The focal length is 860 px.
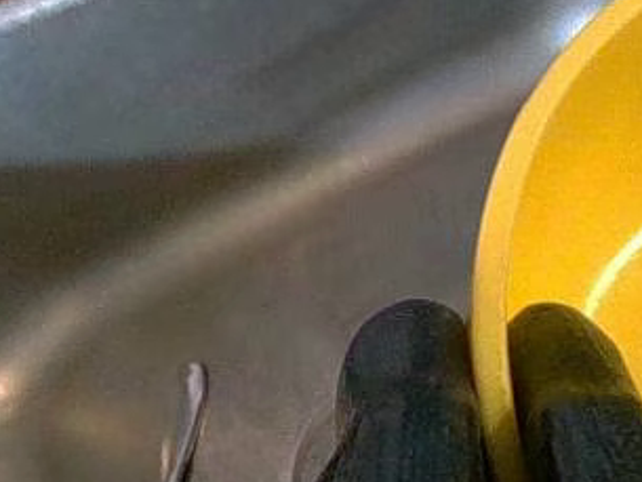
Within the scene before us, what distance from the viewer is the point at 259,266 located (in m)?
0.40

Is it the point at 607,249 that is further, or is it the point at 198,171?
the point at 198,171

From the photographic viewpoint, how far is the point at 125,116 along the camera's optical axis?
1.134 feet

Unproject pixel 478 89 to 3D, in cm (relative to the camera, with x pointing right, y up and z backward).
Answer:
(6.7, 6.4, -35.9)

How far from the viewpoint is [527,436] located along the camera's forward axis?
0.247 feet

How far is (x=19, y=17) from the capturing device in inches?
11.56

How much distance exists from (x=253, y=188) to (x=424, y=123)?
82mm

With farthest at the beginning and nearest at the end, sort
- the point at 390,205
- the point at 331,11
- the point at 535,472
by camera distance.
the point at 390,205 → the point at 331,11 → the point at 535,472

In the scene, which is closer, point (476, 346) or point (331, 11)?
point (476, 346)

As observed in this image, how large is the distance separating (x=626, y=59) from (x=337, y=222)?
0.934 ft

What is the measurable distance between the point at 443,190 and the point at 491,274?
285 millimetres

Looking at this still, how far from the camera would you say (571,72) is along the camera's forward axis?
0.09 meters

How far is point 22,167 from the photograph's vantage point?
13.99 inches

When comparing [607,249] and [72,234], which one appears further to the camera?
[72,234]

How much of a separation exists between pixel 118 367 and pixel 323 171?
134 mm

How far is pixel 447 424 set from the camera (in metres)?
0.07

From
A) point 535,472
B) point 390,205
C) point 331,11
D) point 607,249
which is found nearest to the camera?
point 535,472

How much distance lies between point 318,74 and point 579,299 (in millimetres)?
241

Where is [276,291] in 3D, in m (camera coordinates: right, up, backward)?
(-0.020, -0.023, -0.387)

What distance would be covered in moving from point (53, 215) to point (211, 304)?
0.256 feet

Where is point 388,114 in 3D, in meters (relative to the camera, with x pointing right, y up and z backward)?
(0.029, 0.054, -0.370)

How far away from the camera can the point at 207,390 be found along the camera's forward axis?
385mm

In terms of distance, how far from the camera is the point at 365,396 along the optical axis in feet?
0.26
